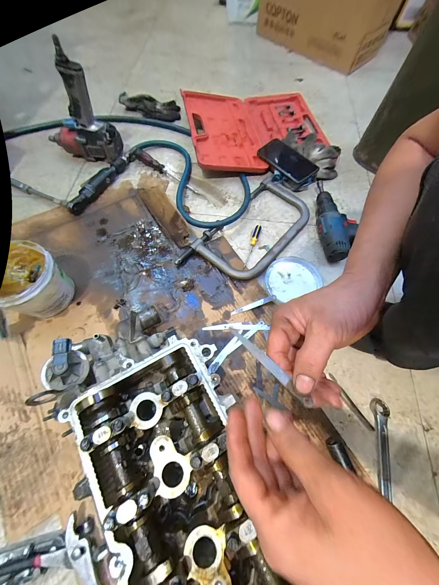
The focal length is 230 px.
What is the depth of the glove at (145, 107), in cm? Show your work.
Edges: (118, 100), (180, 114)
Real size across the view ≈ 20.0 cm
Size in pixels = √((180 - 118)² + (114 - 100)²) = 64 px
Distance = focal length · real size / size in pixels = 230 · 20.0 / 64 = 71.9 cm
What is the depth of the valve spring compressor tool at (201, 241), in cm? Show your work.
Edges: (177, 264), (273, 182)
Real size across the view ≈ 30.3 cm
Size in pixels = √((273 - 177)² + (264 - 182)²) = 126 px
Distance = focal length · real size / size in pixels = 230 · 30.3 / 126 = 55.3 cm
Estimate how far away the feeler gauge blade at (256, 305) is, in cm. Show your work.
Edges: (230, 313), (276, 297)
Real size across the view ≈ 9.9 cm
Size in pixels = √((276 - 230)² + (313 - 297)²) = 49 px
Distance = focal length · real size / size in pixels = 230 · 9.9 / 49 = 46.5 cm
